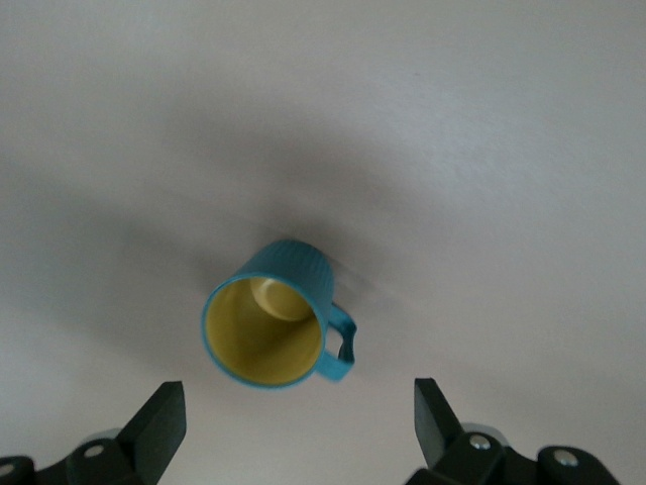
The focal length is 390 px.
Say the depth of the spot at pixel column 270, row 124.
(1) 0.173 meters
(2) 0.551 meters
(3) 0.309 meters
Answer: (3)
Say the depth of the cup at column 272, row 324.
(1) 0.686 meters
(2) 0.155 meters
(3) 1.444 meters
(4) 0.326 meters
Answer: (4)
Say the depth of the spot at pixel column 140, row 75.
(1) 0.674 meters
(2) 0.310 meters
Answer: (2)
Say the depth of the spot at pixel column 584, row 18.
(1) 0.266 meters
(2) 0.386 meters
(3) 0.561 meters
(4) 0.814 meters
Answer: (1)
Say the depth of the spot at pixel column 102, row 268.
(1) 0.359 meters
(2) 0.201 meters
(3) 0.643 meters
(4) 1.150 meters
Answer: (1)
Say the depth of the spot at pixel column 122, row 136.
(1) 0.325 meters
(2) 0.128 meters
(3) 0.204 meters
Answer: (1)
